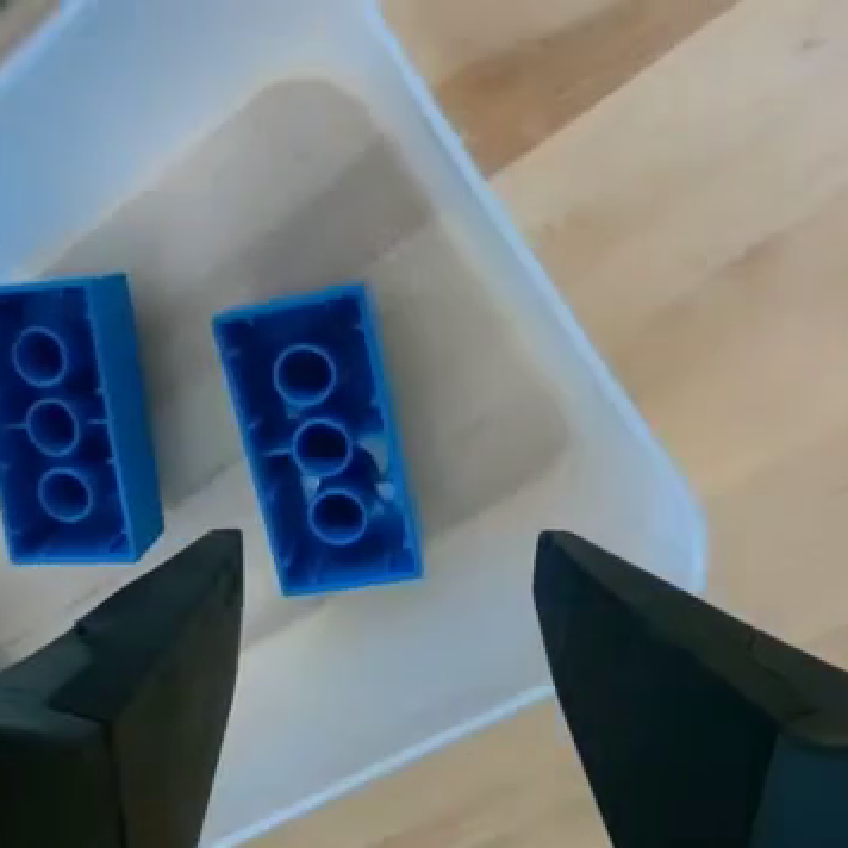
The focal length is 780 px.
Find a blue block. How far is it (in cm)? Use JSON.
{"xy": [53, 356], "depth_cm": 17.4}
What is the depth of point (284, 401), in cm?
16.1
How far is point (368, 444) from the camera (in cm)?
16.4
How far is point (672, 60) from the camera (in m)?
0.155
